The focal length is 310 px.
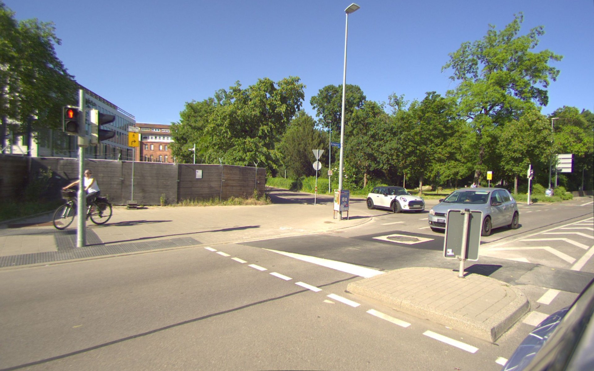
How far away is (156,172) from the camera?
603 inches

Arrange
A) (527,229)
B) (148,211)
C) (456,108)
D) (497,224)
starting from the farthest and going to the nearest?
1. (456,108)
2. (148,211)
3. (527,229)
4. (497,224)

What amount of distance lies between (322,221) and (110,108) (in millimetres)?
79553

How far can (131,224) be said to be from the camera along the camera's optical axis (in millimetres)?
9921

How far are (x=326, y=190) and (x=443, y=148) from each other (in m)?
13.6

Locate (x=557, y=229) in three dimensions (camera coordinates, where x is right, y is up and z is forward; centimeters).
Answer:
(913, -158, 1060)

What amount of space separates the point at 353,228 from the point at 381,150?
25177 millimetres

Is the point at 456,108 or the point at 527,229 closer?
the point at 527,229

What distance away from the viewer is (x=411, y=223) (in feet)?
40.0

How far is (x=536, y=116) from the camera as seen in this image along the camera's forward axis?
3068cm

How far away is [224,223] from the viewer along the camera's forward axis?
423 inches

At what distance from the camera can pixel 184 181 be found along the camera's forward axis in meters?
15.9

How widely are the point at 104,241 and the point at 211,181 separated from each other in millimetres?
9350

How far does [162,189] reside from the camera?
15461 mm

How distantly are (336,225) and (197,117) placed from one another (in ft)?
101

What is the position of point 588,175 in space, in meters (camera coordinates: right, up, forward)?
(51.94, 1.07, 53.98)

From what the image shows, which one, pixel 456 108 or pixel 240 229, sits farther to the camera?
pixel 456 108

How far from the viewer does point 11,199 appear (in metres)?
11.9

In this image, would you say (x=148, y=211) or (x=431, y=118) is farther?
(x=431, y=118)

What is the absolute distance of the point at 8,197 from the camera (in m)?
11.7

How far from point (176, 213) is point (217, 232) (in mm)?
4409

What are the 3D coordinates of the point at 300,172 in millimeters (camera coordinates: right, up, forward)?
(1300, 1533, 52283)

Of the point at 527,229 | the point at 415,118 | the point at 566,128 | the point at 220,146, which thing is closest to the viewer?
the point at 527,229
